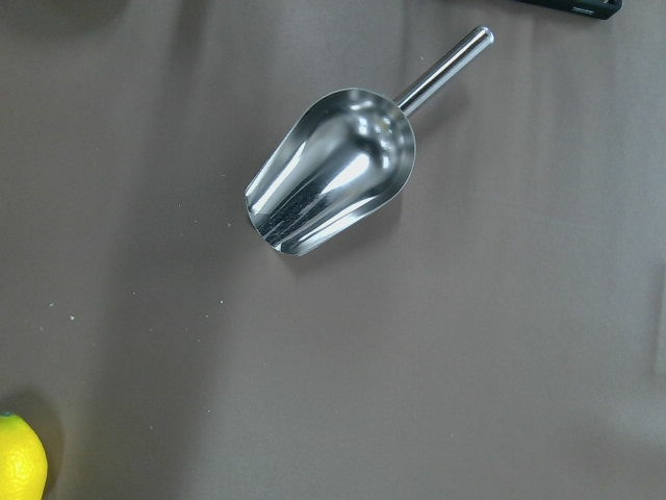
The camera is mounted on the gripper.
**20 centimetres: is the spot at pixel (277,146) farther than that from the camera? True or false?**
true

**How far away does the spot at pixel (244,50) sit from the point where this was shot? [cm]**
41.5 centimetres

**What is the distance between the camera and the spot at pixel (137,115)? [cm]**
40.2 centimetres

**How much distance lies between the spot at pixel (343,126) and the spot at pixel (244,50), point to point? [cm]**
11.7 centimetres

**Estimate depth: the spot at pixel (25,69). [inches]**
15.7 inches

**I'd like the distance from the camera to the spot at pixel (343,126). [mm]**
383 millimetres

